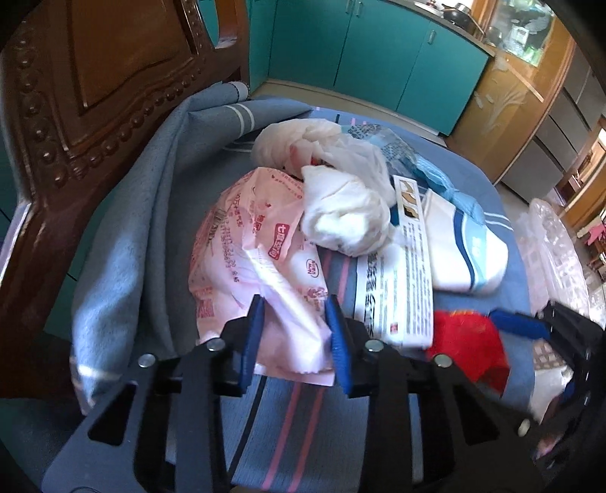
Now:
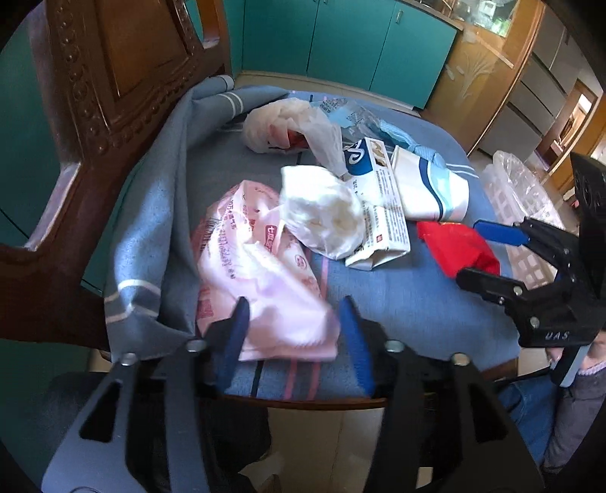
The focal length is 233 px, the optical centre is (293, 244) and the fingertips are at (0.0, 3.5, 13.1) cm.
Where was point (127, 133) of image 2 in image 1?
[95, 156]
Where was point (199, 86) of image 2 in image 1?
[200, 94]
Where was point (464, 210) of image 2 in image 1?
[498, 281]
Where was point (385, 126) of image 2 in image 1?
[422, 163]
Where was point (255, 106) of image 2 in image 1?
[270, 122]
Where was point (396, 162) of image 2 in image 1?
[428, 210]
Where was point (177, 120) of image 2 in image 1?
[164, 137]
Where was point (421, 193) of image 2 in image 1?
[452, 256]
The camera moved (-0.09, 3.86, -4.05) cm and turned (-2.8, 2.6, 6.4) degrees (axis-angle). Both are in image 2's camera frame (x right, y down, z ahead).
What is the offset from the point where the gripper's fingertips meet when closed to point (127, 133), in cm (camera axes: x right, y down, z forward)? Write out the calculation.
In image 1: (95, 156)
Lens distortion: too large to triangulate
Depth ≈ 12.0 cm
Right of the camera ≈ -11.8 cm
Down from the camera ≈ -7.9 cm
Offset = (right, down, depth) − fingertips = (-11.8, -7.9, 12.0) − (0.0, 3.5, 13.1) = (-11.8, -11.4, -1.1) cm
Would closing now pinch that exact spot? no
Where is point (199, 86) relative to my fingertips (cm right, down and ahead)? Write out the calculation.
In image 1: (200, 94)
Lens distortion: too large to triangulate
Depth ≈ 17.9 cm
Right of the camera ≈ -9.4 cm
Down from the camera ≈ -15.8 cm
Offset = (right, down, depth) − fingertips = (-9.4, -15.8, 17.9) − (0.0, 3.5, 13.1) = (-9.4, -19.3, 4.8) cm
Would closing now pinch that exact spot? no
